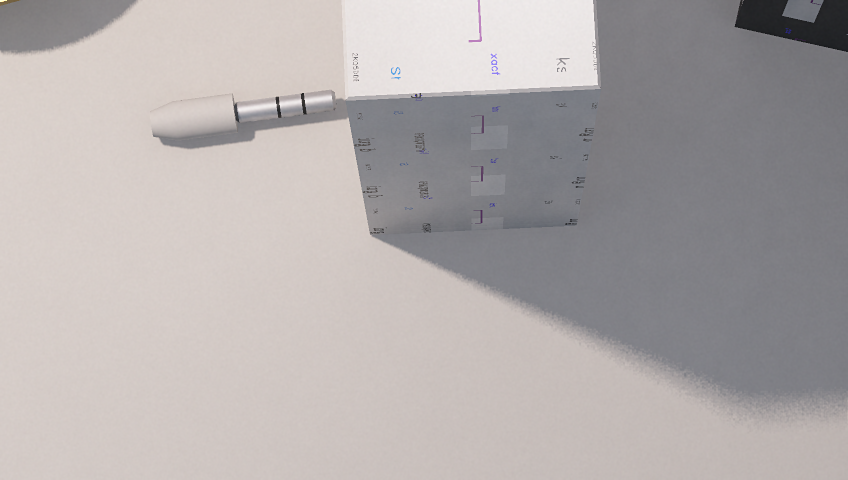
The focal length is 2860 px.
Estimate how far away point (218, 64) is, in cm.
85.7
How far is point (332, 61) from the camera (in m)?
0.856
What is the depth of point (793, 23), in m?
0.838
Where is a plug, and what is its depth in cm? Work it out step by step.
Location: (228, 113)
Edge pixels: (151, 124), (335, 99)
Apparent size = √((335 - 151)² + (124 - 99)²) = 186 px
Physical size ≈ 5.4 cm
Depth = focal length · physical size / apparent size = 2860 · 5.4 / 186 = 83.0 cm
